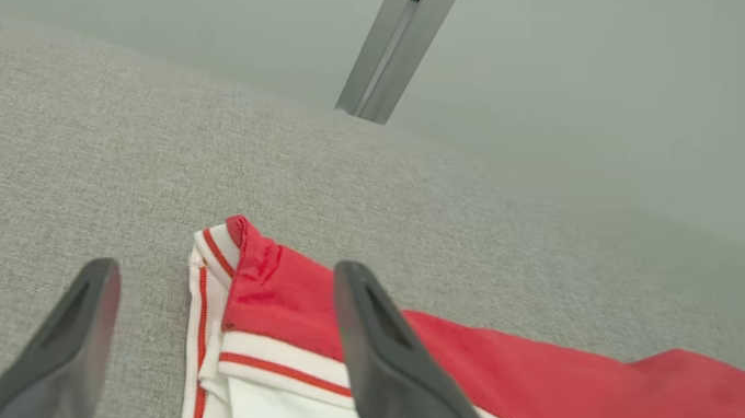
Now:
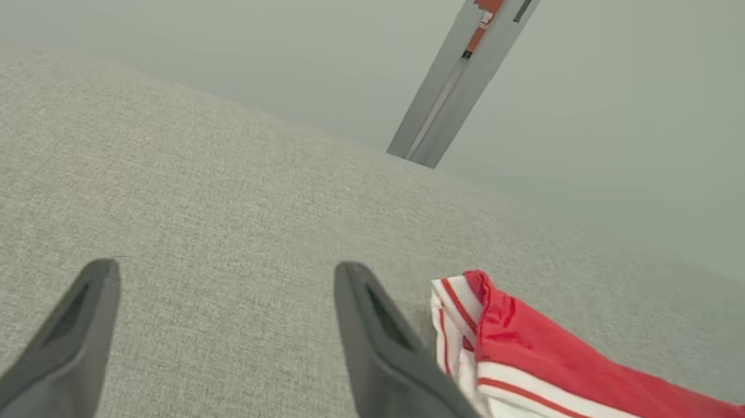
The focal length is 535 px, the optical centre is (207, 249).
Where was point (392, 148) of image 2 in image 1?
[341, 102]
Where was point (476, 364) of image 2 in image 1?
hidden
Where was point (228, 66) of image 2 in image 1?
[159, 17]
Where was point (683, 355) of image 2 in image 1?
[651, 323]
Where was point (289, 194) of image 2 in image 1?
[213, 166]
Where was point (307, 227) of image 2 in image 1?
[232, 205]
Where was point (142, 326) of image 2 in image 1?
[15, 353]
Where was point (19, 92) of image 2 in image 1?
out of view
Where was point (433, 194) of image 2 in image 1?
[379, 155]
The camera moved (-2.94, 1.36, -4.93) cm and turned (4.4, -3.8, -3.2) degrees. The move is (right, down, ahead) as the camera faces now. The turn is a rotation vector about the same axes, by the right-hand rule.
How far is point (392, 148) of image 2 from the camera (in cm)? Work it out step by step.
Same point in image 1: (341, 102)
Lens distortion: small
Corrected for the turn = (341, 102) rotated by (-4.4, 3.8, 3.2) degrees = (384, 152)
Shift in x = 384 - 392 = -8 px, too small to triangulate
Estimated depth: about 78.2 cm
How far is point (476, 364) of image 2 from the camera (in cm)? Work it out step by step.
Same point in image 1: hidden, so can't triangulate
Estimated depth: about 25.0 cm
